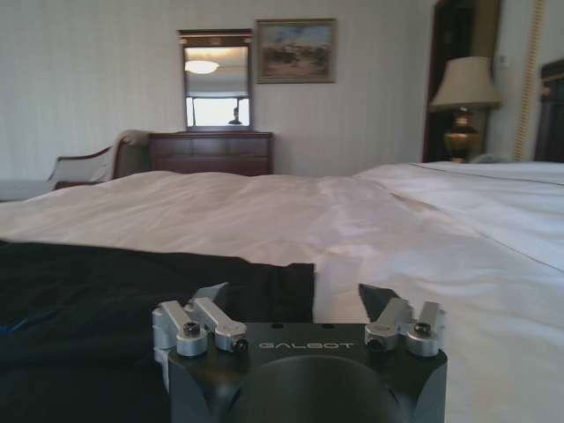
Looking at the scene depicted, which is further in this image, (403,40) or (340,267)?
(403,40)

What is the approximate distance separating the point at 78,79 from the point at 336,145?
2.808 m

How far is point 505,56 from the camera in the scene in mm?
2255

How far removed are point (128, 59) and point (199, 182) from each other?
300.1 cm

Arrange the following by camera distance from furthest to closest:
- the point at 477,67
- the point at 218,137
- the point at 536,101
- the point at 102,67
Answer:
the point at 102,67, the point at 218,137, the point at 477,67, the point at 536,101

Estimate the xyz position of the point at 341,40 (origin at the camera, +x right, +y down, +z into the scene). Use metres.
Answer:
(0.646, -1.759, 3.476)

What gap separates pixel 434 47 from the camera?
11.024ft

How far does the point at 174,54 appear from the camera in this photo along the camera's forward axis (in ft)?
11.593

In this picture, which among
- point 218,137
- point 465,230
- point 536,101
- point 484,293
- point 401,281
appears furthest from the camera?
point 218,137

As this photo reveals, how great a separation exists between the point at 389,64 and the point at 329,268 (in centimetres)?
358.8

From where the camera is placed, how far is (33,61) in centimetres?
357.4

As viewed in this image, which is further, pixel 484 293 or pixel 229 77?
pixel 229 77

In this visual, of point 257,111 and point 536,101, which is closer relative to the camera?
point 536,101

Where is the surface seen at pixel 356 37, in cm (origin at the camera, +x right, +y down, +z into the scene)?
(79.6, -179.2, 346.7)

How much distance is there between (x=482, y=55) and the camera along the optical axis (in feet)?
8.193

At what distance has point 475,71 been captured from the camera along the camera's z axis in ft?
7.180

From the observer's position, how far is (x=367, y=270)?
469 mm

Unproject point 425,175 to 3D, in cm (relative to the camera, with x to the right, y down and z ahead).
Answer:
(43.2, -11.3, 100.7)

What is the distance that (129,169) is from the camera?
3.203 metres

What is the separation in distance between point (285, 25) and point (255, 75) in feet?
1.866

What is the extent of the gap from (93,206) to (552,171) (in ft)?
3.665

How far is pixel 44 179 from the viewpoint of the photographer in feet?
12.498

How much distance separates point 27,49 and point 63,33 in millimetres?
429
